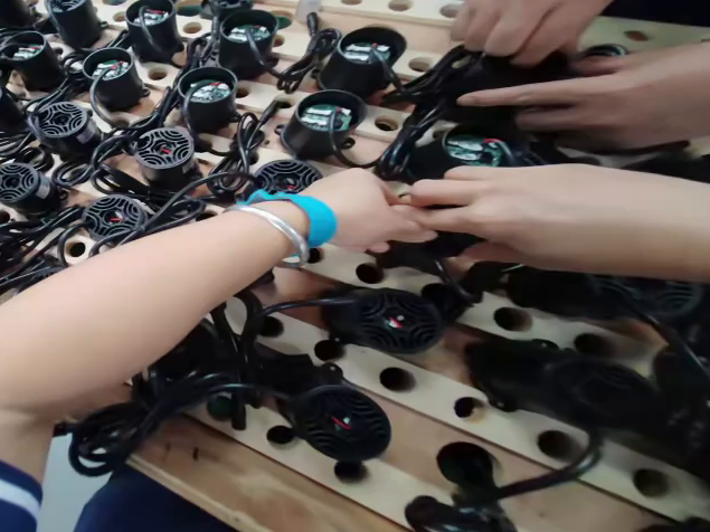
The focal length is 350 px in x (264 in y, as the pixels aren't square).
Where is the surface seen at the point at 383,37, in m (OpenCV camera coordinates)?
(0.036, -0.281, 0.368)

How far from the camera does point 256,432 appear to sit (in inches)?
13.14

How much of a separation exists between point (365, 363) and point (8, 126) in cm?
48.7

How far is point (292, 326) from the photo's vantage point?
1.168 feet

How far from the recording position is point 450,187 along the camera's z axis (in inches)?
11.00

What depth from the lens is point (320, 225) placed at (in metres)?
0.225

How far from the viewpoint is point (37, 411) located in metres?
0.109

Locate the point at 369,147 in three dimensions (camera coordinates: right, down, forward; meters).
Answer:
(0.022, -0.160, 0.421)

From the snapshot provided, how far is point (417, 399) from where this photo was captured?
38.7 centimetres

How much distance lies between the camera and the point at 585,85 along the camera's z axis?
36.7 cm

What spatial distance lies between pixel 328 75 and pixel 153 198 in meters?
0.251

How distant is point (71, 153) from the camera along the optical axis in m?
0.281

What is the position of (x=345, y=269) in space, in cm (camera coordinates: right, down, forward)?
(-0.6, 0.5, 37.9)

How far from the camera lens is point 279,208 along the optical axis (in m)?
0.214
